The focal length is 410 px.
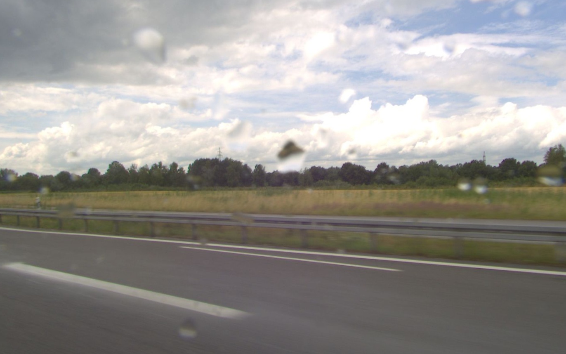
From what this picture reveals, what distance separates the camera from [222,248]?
34.7 feet

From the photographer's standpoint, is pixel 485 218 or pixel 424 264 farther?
pixel 485 218

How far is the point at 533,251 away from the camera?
1032cm

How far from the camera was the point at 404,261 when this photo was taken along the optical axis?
28.8ft

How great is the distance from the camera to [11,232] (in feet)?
49.9

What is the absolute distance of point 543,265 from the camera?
8.55m

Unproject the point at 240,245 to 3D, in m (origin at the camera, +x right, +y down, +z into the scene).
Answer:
(-1.19, 1.85, 11.30)

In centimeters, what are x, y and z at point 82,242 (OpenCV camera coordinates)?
(-599, 188, 1212)

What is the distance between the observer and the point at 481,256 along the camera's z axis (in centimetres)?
927

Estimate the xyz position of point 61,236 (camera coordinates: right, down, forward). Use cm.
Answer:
(-751, 194, 1376)

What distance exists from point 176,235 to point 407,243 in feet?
25.5

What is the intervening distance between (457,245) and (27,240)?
41.3 ft

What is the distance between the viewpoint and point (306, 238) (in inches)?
539

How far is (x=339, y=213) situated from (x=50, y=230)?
1323 cm

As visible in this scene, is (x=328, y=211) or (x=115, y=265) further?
(x=328, y=211)

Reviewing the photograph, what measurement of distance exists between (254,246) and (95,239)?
5150 mm

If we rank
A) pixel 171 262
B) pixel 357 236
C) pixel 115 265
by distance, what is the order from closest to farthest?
pixel 115 265 < pixel 171 262 < pixel 357 236

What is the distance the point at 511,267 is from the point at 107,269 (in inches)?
314

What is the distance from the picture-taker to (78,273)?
7405 mm

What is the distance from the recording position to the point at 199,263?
328 inches

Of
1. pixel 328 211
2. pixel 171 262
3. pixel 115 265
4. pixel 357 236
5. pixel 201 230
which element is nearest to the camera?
pixel 115 265

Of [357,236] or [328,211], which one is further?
[328,211]

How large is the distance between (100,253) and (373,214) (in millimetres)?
14073
